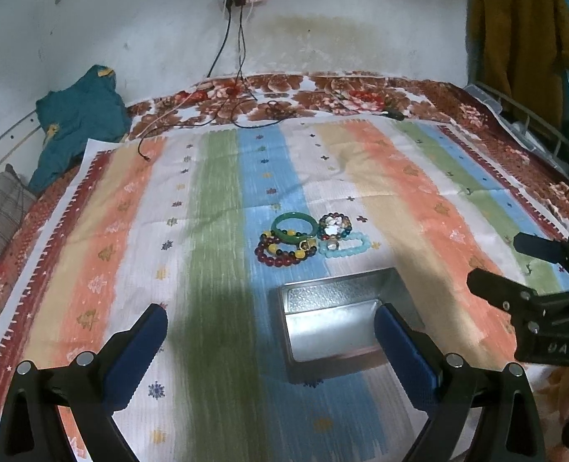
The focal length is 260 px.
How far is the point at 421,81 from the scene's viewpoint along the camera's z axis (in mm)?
946

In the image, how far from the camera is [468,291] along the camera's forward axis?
0.317 meters

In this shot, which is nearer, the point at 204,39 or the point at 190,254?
the point at 190,254

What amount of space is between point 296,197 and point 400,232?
0.199 metres

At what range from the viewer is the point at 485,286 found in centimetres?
11.8

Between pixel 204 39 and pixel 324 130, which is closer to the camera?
pixel 324 130

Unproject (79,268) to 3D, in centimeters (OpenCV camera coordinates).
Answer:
(-37.5, 6.8, 35.2)

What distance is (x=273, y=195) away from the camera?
0.486 m

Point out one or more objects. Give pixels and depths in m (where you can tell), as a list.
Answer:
- striped mat (225,219): 0.435 m
- pale turquoise beaded bracelet (345,247)
- teal garment (80,129): 0.613 m
- brown floral bedspread (308,90): 0.881 m
- green bangle (293,229)
- multicoloured beaded bracelet (334,224)

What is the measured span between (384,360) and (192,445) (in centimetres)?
22.9

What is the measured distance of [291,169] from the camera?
548 mm

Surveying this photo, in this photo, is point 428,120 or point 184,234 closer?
point 184,234

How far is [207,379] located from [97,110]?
38.57 inches

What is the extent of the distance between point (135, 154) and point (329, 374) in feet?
2.404

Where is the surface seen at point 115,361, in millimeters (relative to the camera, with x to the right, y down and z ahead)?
(-55, 43, 62)

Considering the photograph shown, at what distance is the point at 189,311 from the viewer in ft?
1.005

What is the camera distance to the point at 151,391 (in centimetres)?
22.5

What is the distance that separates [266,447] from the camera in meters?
0.184
